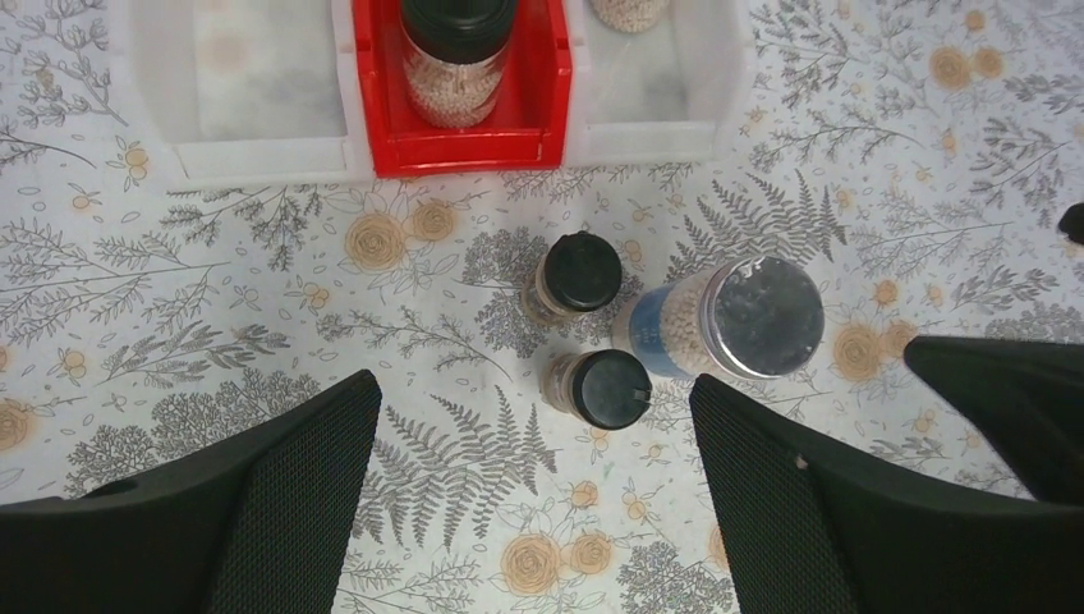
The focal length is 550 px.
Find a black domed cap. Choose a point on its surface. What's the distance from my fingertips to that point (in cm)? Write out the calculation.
Where the fingertips would meet: pixel (537, 382), depth ≈ 14.9 cm
Black domed cap: pixel (456, 28), depth ≈ 27.5 cm
Forward = object depth − fingertip depth = 27.5 − 14.9 = 12.6 cm
Right of the fingertips ≈ -4.2 cm
Down from the fingertips ≈ -16.2 cm
Straight-line distance = √(forward² + right² + down²) = √(12.6² + (-4.2)² + (-16.2)²) = 20.9 cm
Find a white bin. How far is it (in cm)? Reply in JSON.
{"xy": [664, 77], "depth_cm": 41.5}
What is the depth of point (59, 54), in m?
0.35
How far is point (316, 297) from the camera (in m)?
0.36
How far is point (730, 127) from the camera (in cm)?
36.9
